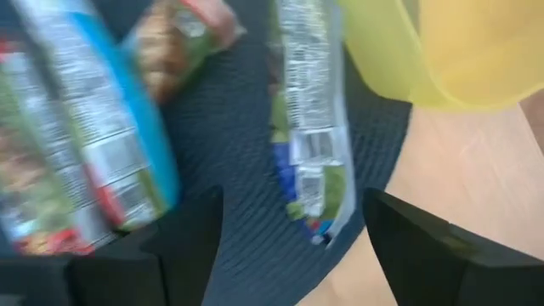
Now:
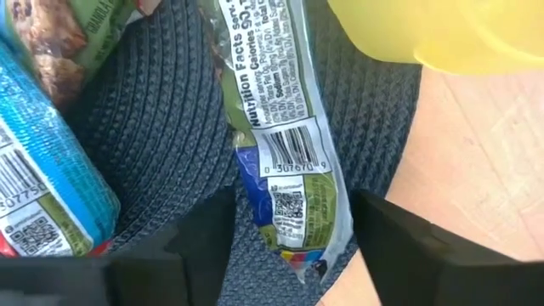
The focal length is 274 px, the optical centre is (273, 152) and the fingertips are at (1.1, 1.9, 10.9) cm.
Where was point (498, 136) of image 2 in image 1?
[465, 157]
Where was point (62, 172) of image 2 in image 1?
[155, 155]
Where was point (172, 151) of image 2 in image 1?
[228, 148]
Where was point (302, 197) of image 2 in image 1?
[321, 182]
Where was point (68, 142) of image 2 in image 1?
[161, 134]
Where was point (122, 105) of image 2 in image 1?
[198, 112]
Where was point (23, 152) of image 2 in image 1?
[134, 138]
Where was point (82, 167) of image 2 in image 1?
[167, 153]
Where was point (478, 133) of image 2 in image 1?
[450, 154]
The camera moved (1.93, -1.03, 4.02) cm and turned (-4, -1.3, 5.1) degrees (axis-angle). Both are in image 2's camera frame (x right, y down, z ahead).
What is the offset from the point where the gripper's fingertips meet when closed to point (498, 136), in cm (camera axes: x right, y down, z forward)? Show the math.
In image 1: (465, 157)
Lens distortion: small
With the camera's turn undone = (465, 157) rotated by (4, 1.3, -5.1) degrees = (474, 120)
Shift in x = 474 - 498 = -24 px
Pixels from centre = 474 - 273 = 201 px
Depth = (focal length * move right - pixels from centre * move ahead) / shift = (274 * 1.93 - 201 * 4.02) / (-24) = (528.82 - 808.02) / (-24) = -279.2 / (-24) = 11.6 cm
Right of the camera = (x - centre x) * depth / focal length = (498 - 273) * 11.6 / 274 = 9.5 cm
Down from the camera = (y - centre y) * depth / focal length = (136 - 152) * 11.6 / 274 = -0.7 cm
From the fingertips = (right, down, depth) - fingertips = (9.5, -0.7, 11.6) - (1.1, 1.9, 10.9) = (8.4, -2.6, 0.7) cm
Would the fingertips close on that exact spot? no
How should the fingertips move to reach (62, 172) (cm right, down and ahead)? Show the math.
In image 1: (155, 155)
Lens distortion: small
With the camera's turn undone = (155, 155) rotated by (4, 1.3, -5.1) degrees = (162, 146)
Shift in x = 162 - 62 = 100 px
Pixels from centre = 162 - 273 = -111 px
Depth = (focal length * move right - pixels from centre * move ahead) / shift = (274 * 1.93 - (-111) * 4.02) / 100 = (528.82 - (-446.22)) / 100 = 975.04 / 100 = 9.8 cm
Right of the camera = (x - centre x) * depth / focal length = (62 - 273) * 9.8 / 274 = -7.5 cm
Down from the camera = (y - centre y) * depth / focal length = (172 - 152) * 9.8 / 274 = 0.7 cm
From the fingertips = (right, down, depth) - fingertips = (-7.5, 0.7, 9.8) - (1.1, 1.9, 10.9) = (-8.6, -1.2, -1.1) cm
Would the fingertips close on that exact spot? no
